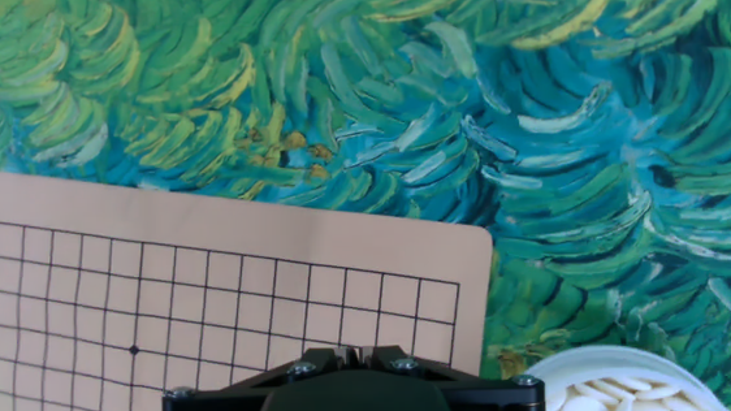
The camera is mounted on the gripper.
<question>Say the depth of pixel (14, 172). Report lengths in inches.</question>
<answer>15.7</answer>
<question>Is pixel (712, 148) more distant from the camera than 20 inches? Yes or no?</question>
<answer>No</answer>
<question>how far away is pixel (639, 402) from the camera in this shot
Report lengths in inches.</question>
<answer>11.2</answer>
